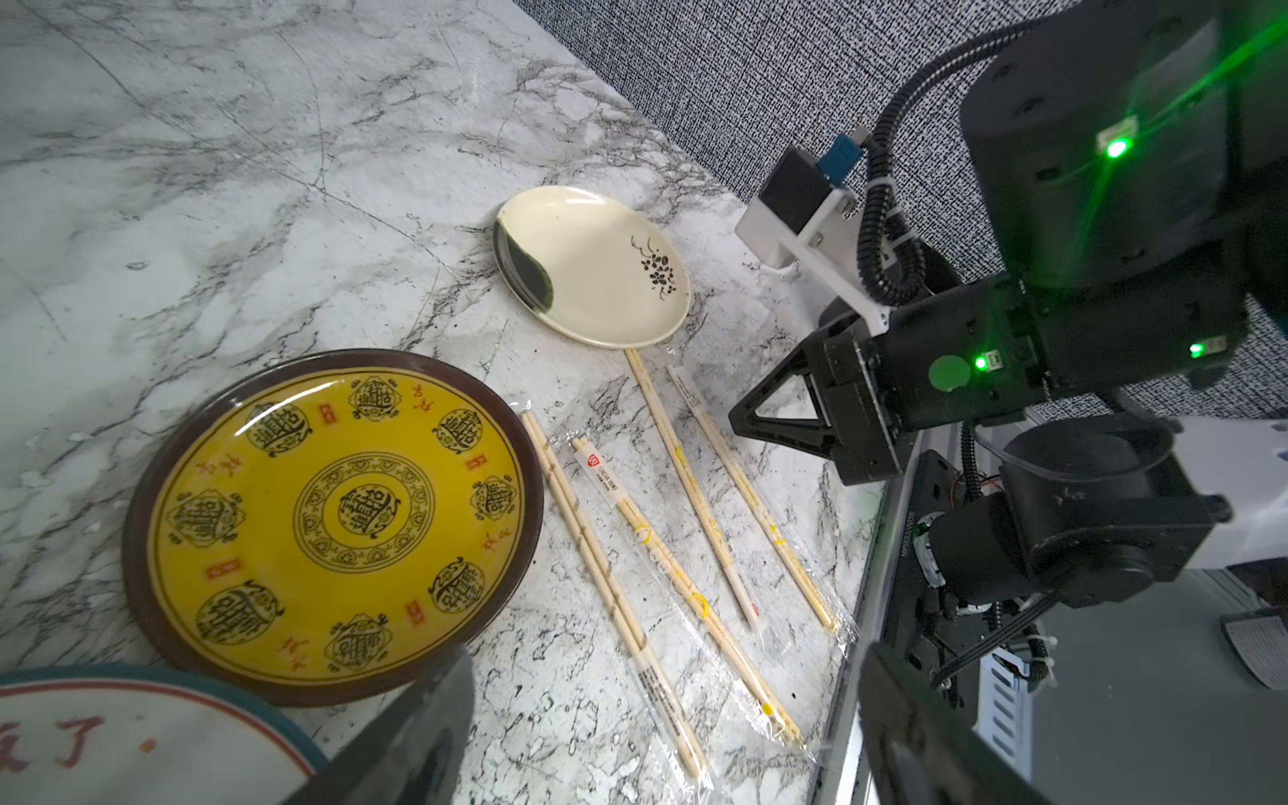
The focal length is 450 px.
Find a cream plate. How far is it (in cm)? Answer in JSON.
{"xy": [592, 266], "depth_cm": 34.0}
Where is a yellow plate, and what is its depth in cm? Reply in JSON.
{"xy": [333, 521], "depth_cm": 19.5}
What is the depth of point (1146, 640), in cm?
41.2
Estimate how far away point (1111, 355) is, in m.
0.16
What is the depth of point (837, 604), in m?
0.29
